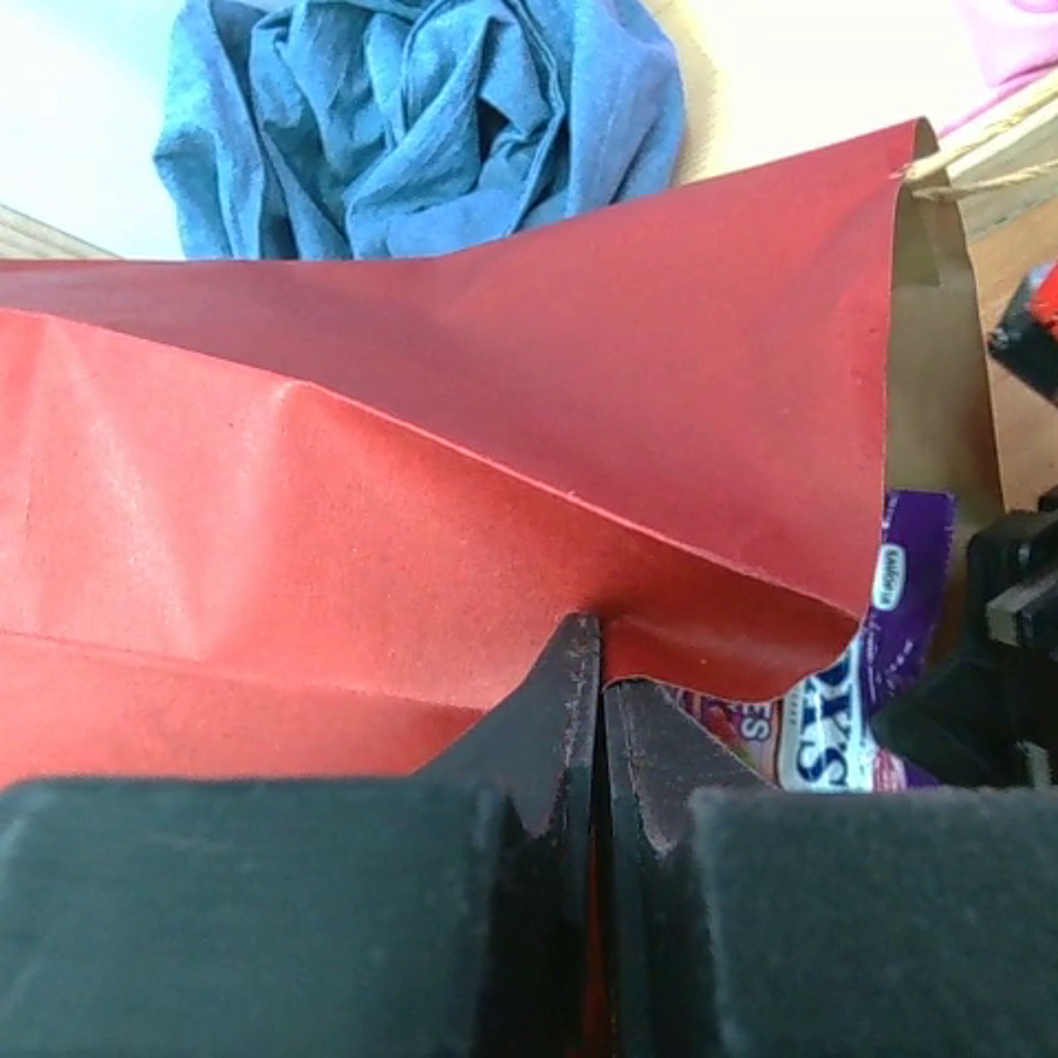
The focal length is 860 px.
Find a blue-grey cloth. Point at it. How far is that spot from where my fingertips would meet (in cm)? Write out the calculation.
Where the fingertips would meet: pixel (600, 644), depth ≈ 14.9 cm
Blue-grey cloth: pixel (333, 126), depth ≈ 40.6 cm
Forward = object depth - fingertip depth = 40.6 - 14.9 = 25.7 cm
Right of the fingertips ≈ -12.8 cm
Down from the fingertips ≈ -21.4 cm
Straight-line distance = sqrt(forward^2 + right^2 + down^2) = sqrt(25.7^2 + (-12.8)^2 + (-21.4)^2) = 35.8 cm
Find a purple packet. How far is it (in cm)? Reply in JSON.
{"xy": [807, 739], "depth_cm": 30.8}
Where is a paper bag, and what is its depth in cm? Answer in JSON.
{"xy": [234, 519], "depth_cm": 14.9}
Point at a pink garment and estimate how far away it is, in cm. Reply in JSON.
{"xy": [1023, 38], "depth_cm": 31.7}
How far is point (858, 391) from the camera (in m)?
0.158
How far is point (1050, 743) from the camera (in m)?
0.206
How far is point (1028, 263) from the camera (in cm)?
33.5
